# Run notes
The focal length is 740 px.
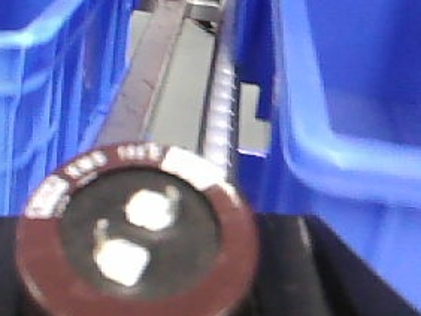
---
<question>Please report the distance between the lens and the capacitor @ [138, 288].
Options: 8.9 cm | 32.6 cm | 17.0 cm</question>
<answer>8.9 cm</answer>
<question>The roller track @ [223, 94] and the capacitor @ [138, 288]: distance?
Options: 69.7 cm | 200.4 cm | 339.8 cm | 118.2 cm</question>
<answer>69.7 cm</answer>
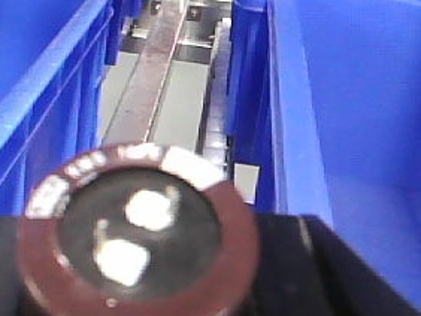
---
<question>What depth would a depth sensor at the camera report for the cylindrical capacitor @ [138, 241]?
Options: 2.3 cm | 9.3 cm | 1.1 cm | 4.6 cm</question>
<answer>9.3 cm</answer>
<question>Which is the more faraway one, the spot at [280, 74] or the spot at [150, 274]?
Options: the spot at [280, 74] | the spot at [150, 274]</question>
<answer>the spot at [280, 74]</answer>
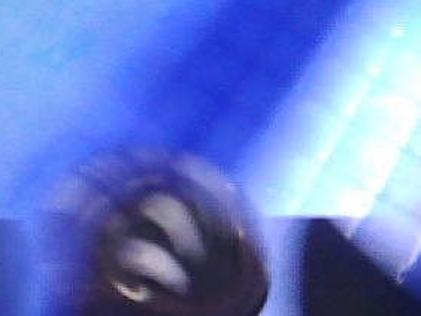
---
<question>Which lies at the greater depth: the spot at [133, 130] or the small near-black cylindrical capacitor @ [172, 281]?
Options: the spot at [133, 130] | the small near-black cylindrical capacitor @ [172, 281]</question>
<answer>the spot at [133, 130]</answer>
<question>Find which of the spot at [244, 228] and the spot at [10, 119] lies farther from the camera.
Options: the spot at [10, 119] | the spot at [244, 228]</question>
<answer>the spot at [10, 119]</answer>
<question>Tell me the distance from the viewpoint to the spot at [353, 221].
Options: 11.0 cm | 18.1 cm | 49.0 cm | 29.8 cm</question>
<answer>29.8 cm</answer>
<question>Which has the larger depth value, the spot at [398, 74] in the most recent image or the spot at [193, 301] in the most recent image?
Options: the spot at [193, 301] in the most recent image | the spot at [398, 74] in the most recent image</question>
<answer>the spot at [398, 74] in the most recent image</answer>
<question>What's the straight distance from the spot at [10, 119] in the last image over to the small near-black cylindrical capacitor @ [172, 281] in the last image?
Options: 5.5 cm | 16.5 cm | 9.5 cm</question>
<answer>16.5 cm</answer>
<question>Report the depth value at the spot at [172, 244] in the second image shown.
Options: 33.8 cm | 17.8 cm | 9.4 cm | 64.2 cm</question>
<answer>9.4 cm</answer>
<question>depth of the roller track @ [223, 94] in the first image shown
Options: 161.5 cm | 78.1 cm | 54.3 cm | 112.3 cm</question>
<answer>78.1 cm</answer>
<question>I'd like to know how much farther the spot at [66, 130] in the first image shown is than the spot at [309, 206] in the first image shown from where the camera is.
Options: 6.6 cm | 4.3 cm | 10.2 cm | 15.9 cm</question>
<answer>15.9 cm</answer>
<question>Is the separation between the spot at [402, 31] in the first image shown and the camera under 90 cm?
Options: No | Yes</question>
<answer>Yes</answer>
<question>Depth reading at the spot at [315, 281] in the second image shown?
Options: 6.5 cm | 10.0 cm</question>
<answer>10.0 cm</answer>
